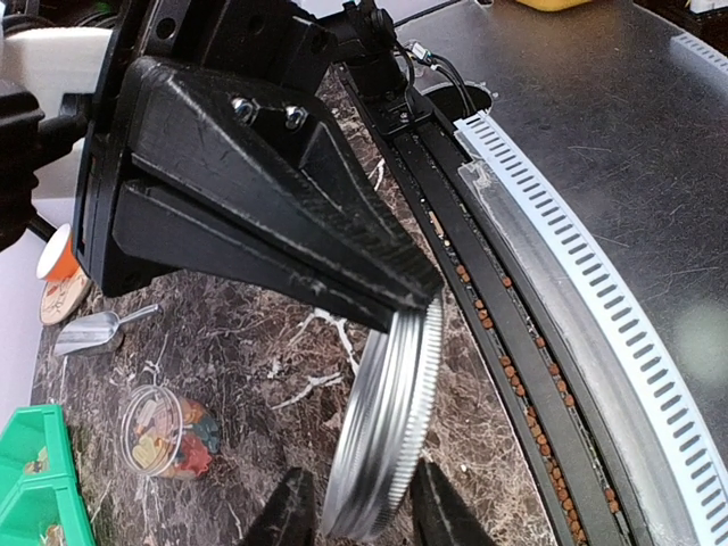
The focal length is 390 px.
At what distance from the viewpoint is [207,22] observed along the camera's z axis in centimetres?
8.4

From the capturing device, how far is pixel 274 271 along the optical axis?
8.2cm

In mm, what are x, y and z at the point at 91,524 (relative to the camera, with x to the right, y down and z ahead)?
(-314, 299, 325)

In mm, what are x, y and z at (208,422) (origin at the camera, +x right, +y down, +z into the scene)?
(-134, 135, 324)

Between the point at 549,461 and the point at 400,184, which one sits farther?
the point at 400,184

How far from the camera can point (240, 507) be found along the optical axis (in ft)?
0.928

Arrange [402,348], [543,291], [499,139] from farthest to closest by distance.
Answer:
1. [499,139]
2. [543,291]
3. [402,348]

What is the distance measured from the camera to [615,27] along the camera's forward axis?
0.392 metres

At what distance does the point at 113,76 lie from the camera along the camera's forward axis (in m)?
0.079

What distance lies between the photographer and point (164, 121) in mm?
73

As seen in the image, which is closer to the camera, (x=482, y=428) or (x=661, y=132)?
(x=482, y=428)

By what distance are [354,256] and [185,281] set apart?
0.432 metres

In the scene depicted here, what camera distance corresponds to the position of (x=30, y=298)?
61.8cm

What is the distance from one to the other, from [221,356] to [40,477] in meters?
0.290

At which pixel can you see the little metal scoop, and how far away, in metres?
(97,330), 0.424 metres

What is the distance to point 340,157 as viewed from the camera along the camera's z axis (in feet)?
0.347

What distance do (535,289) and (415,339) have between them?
0.777ft

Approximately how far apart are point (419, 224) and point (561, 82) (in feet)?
0.838
